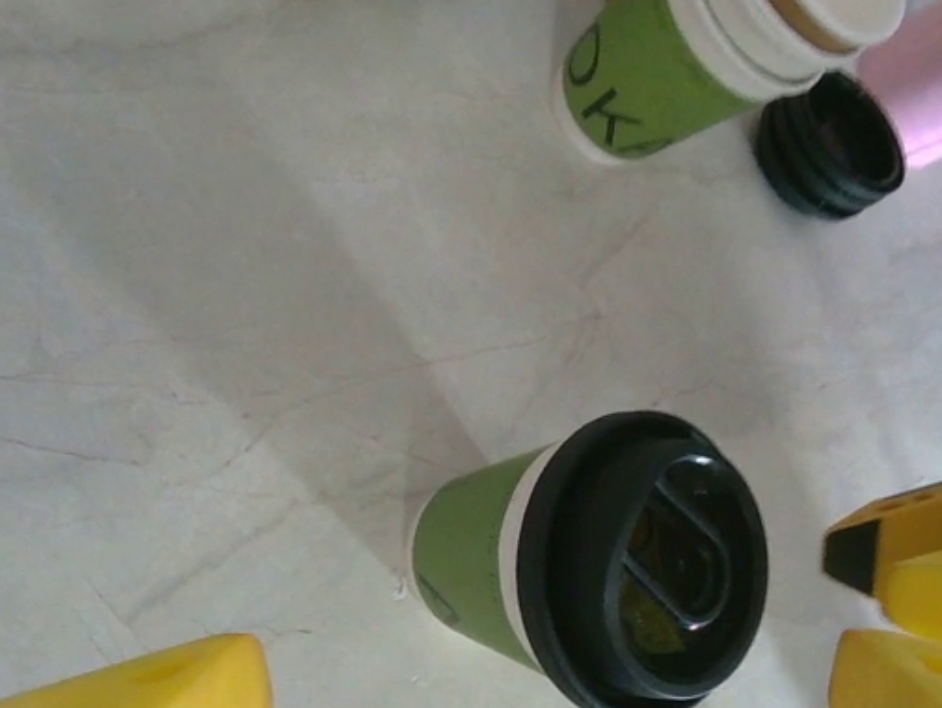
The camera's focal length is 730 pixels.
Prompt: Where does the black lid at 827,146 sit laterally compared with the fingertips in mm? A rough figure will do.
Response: About 167 mm right.

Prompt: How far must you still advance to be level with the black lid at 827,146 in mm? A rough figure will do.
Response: 377 mm along the approach axis.

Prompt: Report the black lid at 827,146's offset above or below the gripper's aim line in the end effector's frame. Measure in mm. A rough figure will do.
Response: That's 17 mm up, gripper frame.

